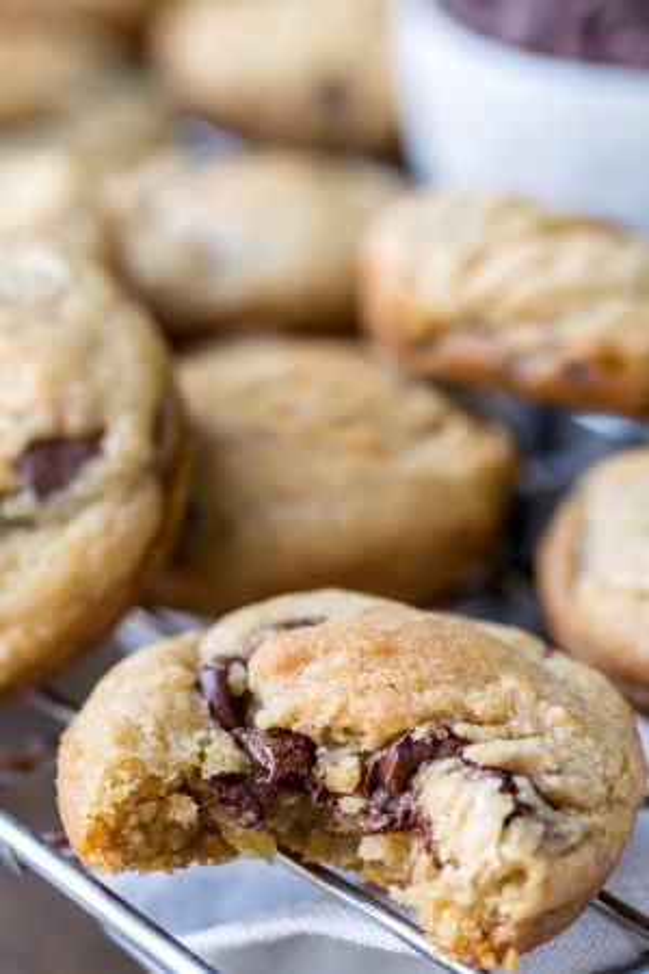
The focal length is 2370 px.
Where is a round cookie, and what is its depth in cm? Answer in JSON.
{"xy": [327, 477], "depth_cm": 41.1}
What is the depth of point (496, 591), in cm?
43.1
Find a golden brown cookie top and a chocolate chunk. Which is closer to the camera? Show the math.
Golden brown cookie top: at (247, 237), depth ≈ 47.3 cm
Chocolate chunk: at (407, 758), depth ≈ 32.3 cm
Comparison: 32.3 < 47.3
Answer: chocolate chunk
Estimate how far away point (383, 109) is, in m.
0.540
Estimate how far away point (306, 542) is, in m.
0.403
